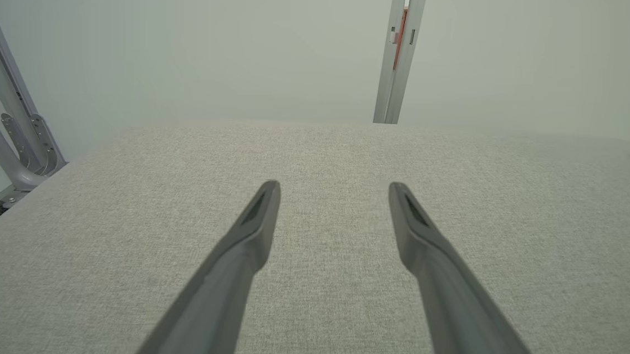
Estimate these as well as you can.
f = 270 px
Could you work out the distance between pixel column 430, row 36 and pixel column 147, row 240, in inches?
Approx. 29.4 in.

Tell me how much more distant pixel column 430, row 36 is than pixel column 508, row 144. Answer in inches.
Approx. 9.8 in.

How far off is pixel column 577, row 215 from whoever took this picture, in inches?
Approx. 10.7 in.

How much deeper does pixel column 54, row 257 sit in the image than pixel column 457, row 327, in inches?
Approx. 6.5 in.

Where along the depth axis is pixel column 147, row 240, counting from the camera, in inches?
Approx. 9.3 in.

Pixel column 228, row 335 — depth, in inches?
Approx. 2.6 in.

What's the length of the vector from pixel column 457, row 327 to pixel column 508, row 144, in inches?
Approx. 18.4 in.

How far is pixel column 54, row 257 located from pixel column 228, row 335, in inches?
Approx. 9.9 in.

